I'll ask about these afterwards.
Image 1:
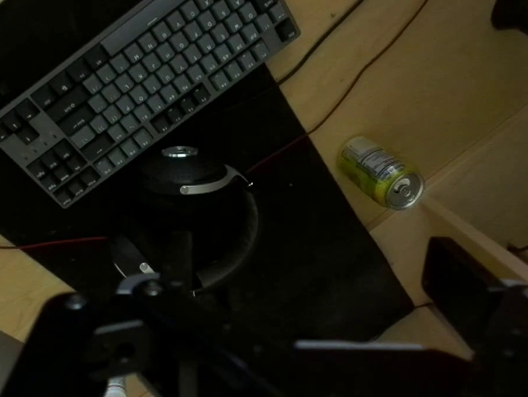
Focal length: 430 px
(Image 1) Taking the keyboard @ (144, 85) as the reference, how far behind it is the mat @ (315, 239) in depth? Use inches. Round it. Roughly 9 inches farther from the camera.
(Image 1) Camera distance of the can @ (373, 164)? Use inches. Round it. Around 22 inches.
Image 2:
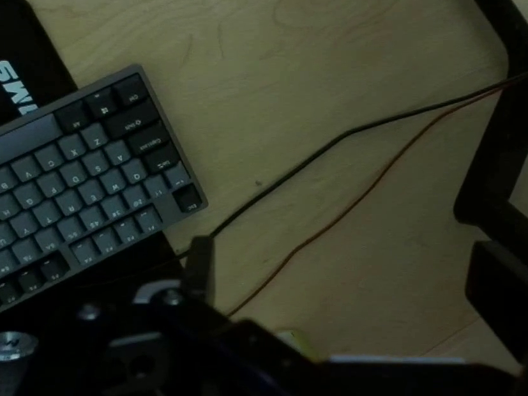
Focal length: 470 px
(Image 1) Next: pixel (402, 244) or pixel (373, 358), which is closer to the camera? Pixel (373, 358) is closest.
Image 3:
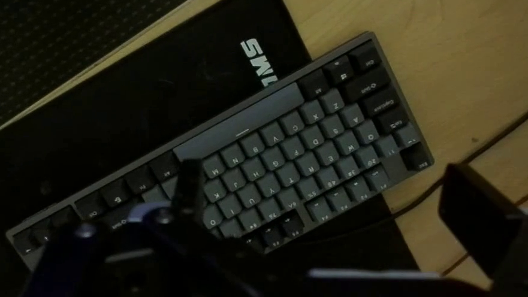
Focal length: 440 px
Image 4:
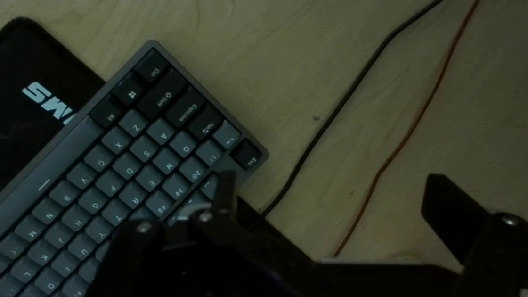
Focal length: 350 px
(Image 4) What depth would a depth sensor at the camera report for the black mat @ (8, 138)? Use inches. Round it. I'd say 11 inches.
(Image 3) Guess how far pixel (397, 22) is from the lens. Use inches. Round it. Approximately 15 inches.
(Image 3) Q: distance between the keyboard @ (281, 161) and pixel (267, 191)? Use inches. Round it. Estimated: 1 inch.
